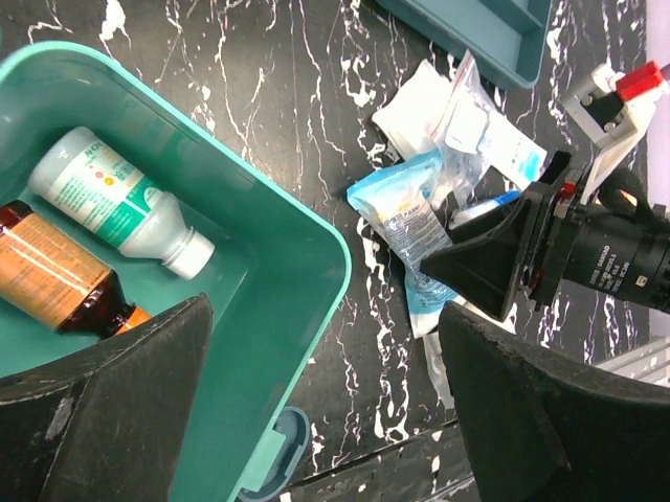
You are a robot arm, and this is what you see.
Straight-line distance, gripper fingertips to the white bottle located at (116,200)? Tell me briefly.
The white bottle located at (116,200) sits 13.8 centimetres from the gripper's fingertips.
Is 20 centimetres more than the distance from the fingertips to the brown bottle located at (58,276)? Answer yes or no.
yes
